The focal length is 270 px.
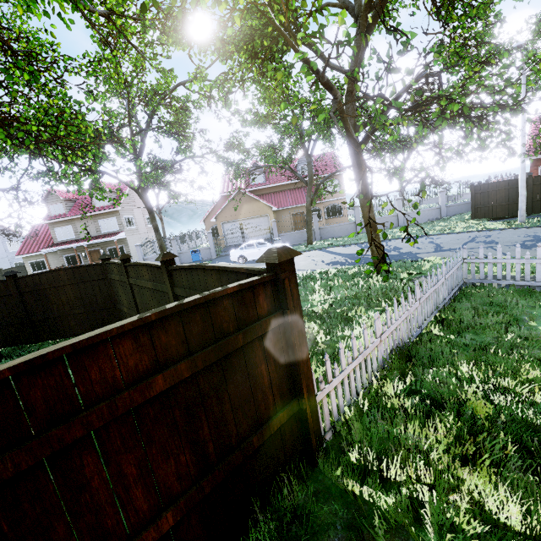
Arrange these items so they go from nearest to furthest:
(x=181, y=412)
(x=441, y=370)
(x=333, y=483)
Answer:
(x=181, y=412), (x=333, y=483), (x=441, y=370)

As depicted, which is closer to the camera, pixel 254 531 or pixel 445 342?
pixel 254 531

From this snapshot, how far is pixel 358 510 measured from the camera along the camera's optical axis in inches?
103

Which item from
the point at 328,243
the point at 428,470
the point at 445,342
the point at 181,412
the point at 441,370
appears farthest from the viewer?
the point at 328,243

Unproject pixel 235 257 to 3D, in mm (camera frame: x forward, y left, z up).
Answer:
(19547, 2535, 947)

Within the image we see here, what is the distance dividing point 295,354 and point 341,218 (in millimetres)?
33147

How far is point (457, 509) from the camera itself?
2363 mm

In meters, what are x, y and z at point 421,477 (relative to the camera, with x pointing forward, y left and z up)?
(2.70, -1.50, -2.06)

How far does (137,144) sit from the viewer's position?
8.70m

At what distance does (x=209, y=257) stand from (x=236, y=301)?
23.2 m

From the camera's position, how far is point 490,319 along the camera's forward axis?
562 centimetres

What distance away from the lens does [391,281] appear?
9.23m

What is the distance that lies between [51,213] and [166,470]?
118 feet

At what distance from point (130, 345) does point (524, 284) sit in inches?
352

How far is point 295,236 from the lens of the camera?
2442 cm

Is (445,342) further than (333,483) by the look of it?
Yes

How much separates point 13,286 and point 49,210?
84.7 feet

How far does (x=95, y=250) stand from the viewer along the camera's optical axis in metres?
29.6

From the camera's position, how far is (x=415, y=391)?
4.01 m

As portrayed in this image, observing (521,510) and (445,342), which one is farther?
(445,342)

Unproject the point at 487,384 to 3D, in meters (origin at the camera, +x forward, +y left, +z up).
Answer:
(3.65, -2.92, -1.53)

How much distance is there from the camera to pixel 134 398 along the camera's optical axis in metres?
1.81

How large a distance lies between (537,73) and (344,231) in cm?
1880
